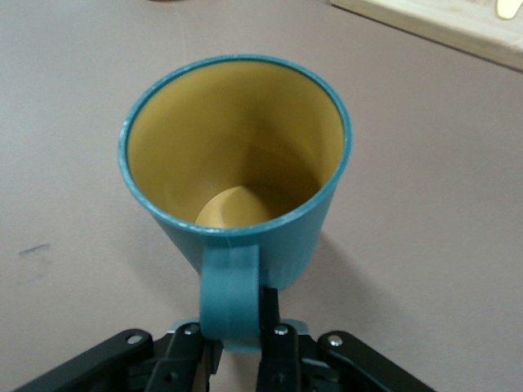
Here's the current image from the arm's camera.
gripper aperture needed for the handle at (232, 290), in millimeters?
18 mm.
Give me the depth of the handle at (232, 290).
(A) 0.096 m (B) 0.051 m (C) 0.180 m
A
